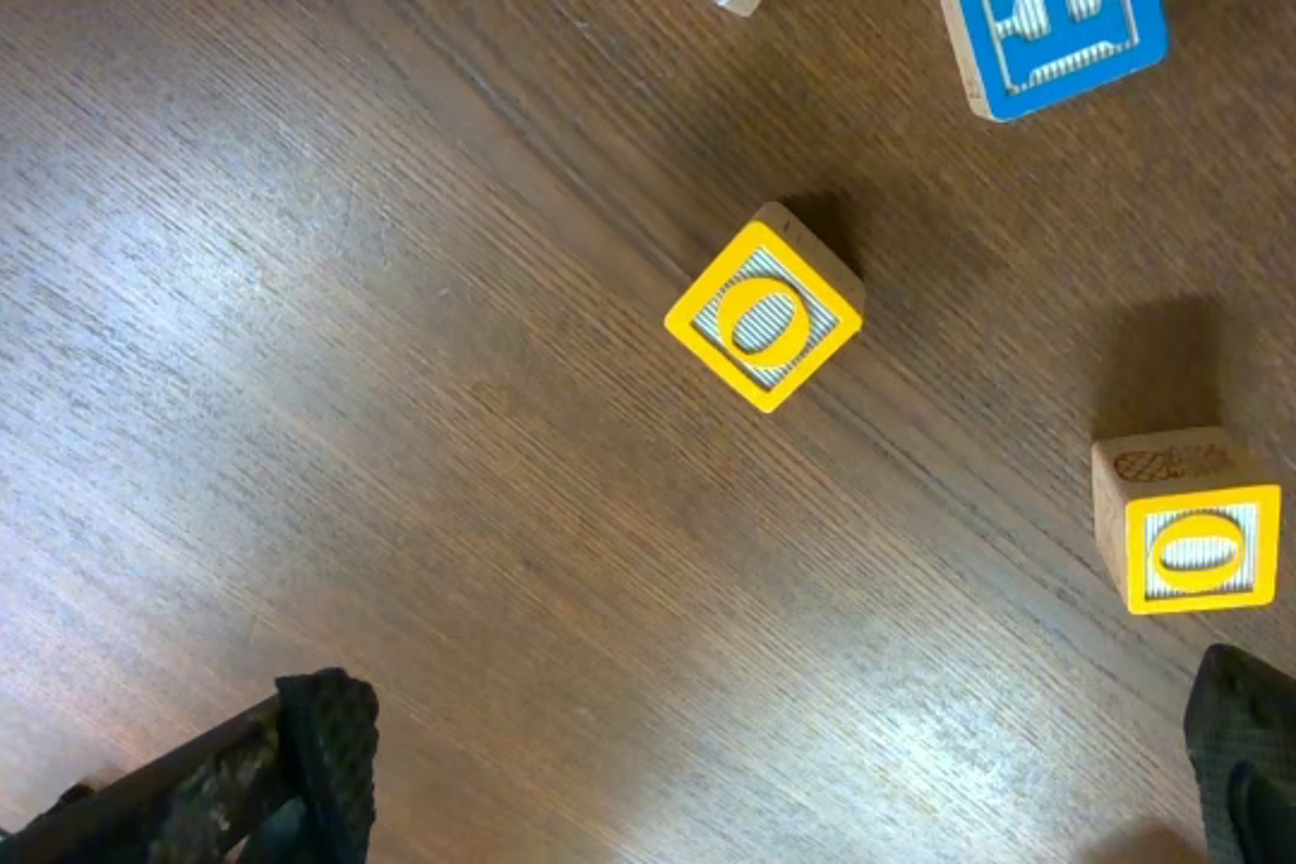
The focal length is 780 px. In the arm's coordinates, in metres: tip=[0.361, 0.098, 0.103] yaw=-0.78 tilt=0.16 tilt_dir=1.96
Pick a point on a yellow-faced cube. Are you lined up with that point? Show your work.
Yellow-faced cube: at (764, 315)
Where the gripper would land: (816, 399)
Error right in the picture ≈ -0.009 m
Error up in the picture ≈ 0.029 m
Picture right, in the arm's axes = (cos(yaw), sin(yaw)) = (cos(-0.78), sin(-0.78)) = (0.711, -0.703)
Picture up, in the arm's axes = (-sin(yaw), cos(yaw)) = (0.703, 0.711)
Move = error right × picture right + error up × picture up = -0.009 × (0.711, -0.703) + 0.029 × (0.703, 0.711) = (0.014, 0.027) m
Target = tip + move = (0.361, 0.098) + (0.014, 0.027) = (0.375, 0.125) m
Length of the move = √(0.014² + 0.027²) = 0.030 m
Lined up (within 0.02 m)? 0.030 ≥ 0.02, so no
